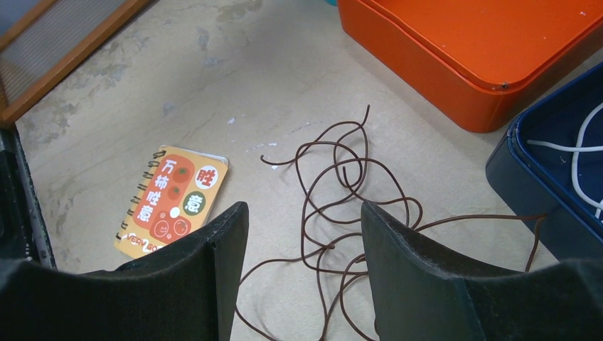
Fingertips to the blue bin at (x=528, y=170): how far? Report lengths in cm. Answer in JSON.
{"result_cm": 12.3}

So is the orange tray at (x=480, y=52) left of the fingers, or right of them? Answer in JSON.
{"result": "right"}

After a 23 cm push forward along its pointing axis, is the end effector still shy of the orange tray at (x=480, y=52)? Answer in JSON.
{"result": false}

